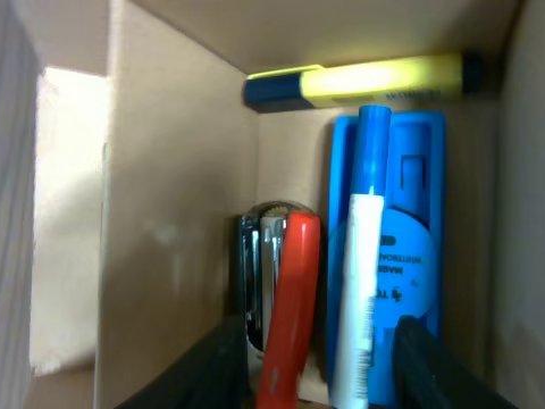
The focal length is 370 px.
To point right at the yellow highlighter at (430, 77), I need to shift 5 centimeters to the right and 5 centimeters up.
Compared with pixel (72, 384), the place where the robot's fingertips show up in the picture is higher.
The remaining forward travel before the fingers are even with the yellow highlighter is 10 centimeters.
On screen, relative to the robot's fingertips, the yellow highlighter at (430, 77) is higher.
